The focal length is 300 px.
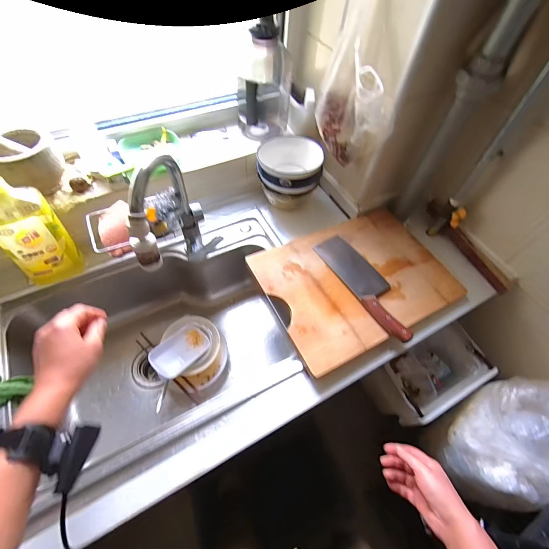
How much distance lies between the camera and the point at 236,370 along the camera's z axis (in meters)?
0.879

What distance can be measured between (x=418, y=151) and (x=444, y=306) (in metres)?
0.370

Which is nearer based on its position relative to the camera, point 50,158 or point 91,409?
point 50,158

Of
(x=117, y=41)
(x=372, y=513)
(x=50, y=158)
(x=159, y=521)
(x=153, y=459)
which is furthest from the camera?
(x=372, y=513)

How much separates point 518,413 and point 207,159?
95.8cm

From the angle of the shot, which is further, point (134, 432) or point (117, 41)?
point (117, 41)

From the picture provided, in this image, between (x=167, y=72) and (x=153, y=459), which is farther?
(x=167, y=72)

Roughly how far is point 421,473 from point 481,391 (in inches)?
14.86

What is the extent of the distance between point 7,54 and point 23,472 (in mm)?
906

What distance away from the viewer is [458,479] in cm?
65.1

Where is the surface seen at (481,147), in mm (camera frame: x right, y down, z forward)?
(447, -275, 641)

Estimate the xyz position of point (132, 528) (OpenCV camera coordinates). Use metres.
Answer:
(-0.444, 0.793, 0.927)

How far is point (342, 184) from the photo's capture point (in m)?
0.838

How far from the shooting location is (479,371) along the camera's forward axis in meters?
0.743

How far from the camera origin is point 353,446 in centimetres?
121.4

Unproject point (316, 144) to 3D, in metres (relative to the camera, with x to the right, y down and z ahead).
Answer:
(0.108, -0.331, 0.756)

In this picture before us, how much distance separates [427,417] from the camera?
66.2 cm

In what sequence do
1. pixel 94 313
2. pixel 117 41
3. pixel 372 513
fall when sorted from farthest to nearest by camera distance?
pixel 372 513, pixel 117 41, pixel 94 313

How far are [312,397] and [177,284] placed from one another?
49.1 centimetres

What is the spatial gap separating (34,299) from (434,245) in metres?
1.002

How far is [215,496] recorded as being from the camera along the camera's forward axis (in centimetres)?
111.5

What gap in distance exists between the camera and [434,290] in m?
0.711

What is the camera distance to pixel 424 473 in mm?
452
